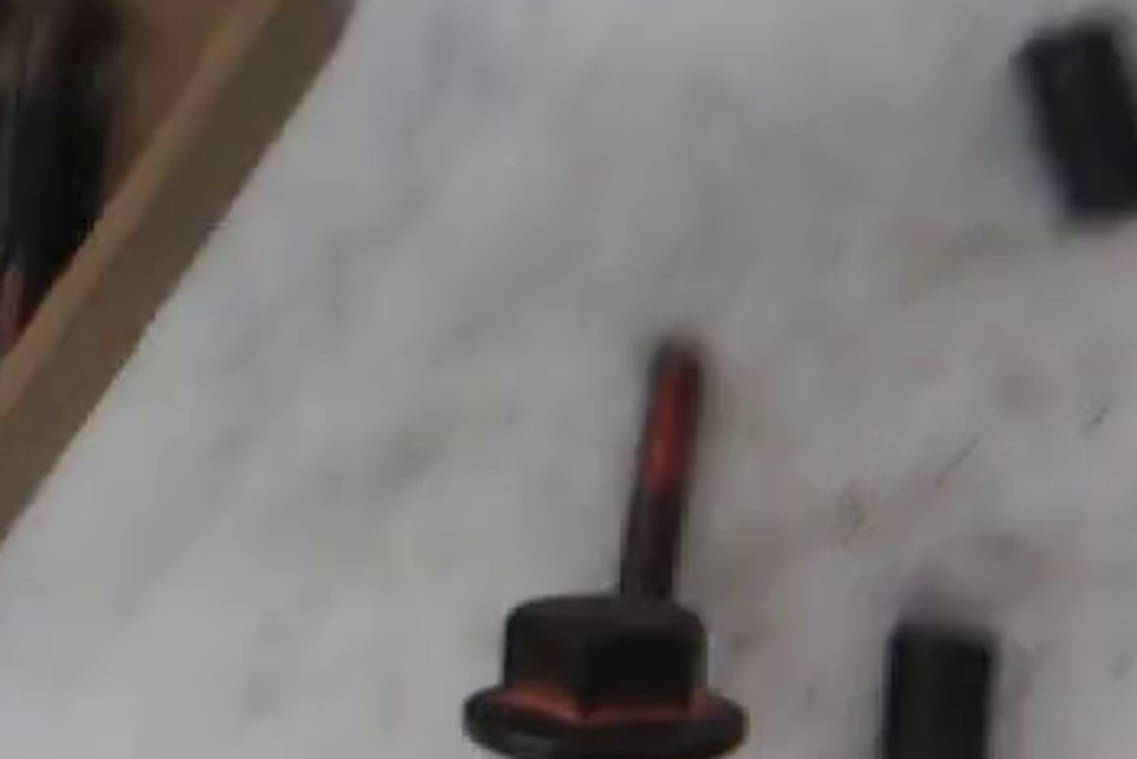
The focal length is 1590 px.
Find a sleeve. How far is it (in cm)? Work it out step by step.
Location: (931, 721)
Edge pixels: (883, 715), (990, 724)
Size in pixels = sqrt((990 - 883)^2 + (724 - 715)^2) = 107 px
Real size ≈ 1.8 cm
Depth = focal length * real size / size in pixels = 1590 * 1.8 / 107 = 26.7 cm
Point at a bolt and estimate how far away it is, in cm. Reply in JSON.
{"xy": [608, 686], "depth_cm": 11.1}
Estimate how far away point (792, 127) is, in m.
0.291
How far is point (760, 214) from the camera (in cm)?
29.0
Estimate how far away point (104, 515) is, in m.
0.296
